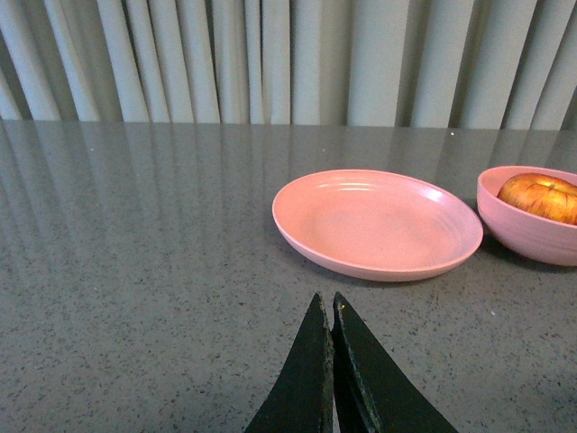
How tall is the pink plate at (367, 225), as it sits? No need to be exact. 0.03 meters
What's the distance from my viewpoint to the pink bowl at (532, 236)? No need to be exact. 0.29 meters
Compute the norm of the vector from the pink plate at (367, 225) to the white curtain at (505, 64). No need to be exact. 0.51 meters
